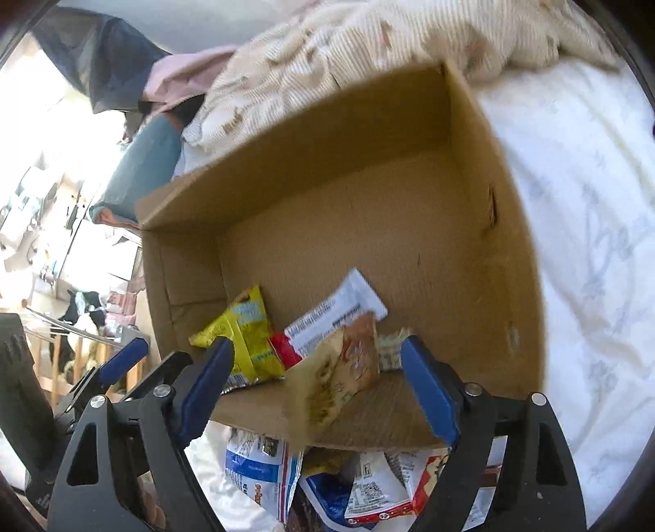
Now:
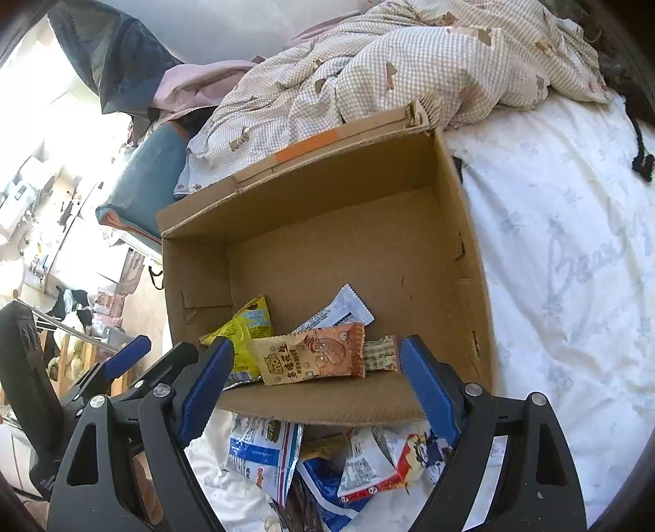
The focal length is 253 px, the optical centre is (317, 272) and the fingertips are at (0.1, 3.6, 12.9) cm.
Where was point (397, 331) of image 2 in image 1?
[415, 325]
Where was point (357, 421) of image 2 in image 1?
[364, 445]
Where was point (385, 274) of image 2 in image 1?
[399, 255]
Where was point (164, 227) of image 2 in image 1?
[142, 216]
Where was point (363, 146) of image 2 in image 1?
[365, 90]
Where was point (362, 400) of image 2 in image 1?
[373, 413]
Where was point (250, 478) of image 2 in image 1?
[248, 494]
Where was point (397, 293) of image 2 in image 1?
[413, 277]
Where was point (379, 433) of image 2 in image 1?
[393, 455]
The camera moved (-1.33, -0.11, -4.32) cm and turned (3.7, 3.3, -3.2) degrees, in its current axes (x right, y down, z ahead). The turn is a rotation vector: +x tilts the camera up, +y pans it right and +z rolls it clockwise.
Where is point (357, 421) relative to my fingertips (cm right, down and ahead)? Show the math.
In image 1: (364, 445)
Lens distortion: too large to triangulate
Estimated depth ≈ 14.7 cm
Right of the camera ≈ 2.7 cm
Down from the camera ≈ 10.1 cm
From the fingertips = (right, down, depth) - fingertips = (2.7, 10.1, 14.7) - (0.1, 3.6, 12.9) = (2.6, 6.5, 1.8) cm
If I closed now, would that point be between the fingertips? no
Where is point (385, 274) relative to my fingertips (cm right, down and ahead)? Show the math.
In image 1: (399, 255)
Lens distortion: small
Corrected for the turn = (399, 255) rotated by (-3.7, -3.3, 3.2) degrees = (383, 276)
Parallax in x = 383 - 385 = -2 px, too small to triangulate
Estimated depth ≈ 23.9 cm
Right of the camera ≈ 6.7 cm
Down from the camera ≈ 0.3 cm
From the fingertips = (right, down, depth) - fingertips = (6.7, 0.3, 23.9) - (0.1, 3.6, 12.9) = (6.6, -3.3, 11.0) cm
If I closed now, would that point be between the fingertips? no
